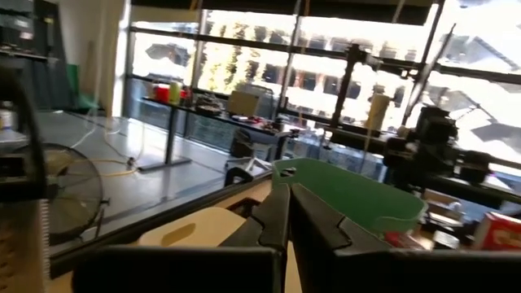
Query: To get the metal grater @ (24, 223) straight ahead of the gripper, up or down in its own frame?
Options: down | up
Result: down
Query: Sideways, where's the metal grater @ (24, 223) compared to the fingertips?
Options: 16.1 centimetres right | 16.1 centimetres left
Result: 16.1 centimetres left
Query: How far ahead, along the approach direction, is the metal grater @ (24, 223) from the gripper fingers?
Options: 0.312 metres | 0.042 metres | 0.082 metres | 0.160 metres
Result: 0.042 metres
